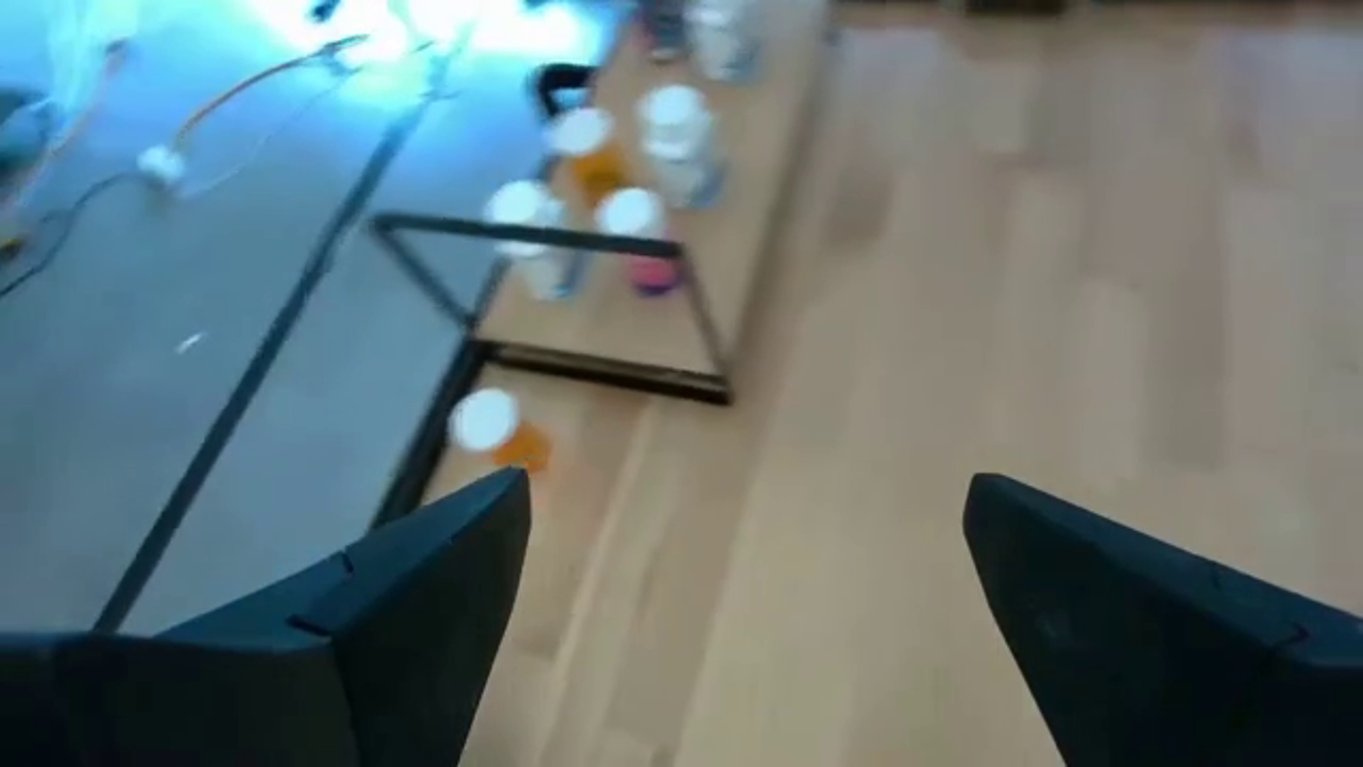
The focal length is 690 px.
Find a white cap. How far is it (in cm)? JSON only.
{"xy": [484, 418], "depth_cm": 46.6}
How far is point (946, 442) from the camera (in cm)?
45.8
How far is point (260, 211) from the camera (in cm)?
208.5
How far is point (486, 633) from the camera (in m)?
0.091
